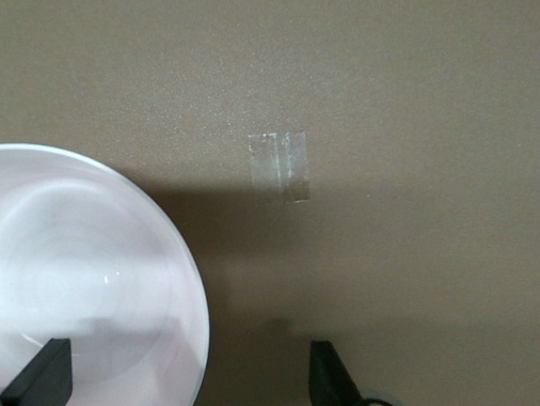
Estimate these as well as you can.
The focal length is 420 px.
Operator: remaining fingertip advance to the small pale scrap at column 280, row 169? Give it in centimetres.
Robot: 1.3 cm
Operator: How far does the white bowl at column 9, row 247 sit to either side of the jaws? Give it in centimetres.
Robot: 7.6 cm to the left
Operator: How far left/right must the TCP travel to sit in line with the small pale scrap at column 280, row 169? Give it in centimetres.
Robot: 3.6 cm to the right
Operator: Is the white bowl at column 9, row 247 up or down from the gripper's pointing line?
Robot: up
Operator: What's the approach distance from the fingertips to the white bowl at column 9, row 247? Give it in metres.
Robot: 0.009 m
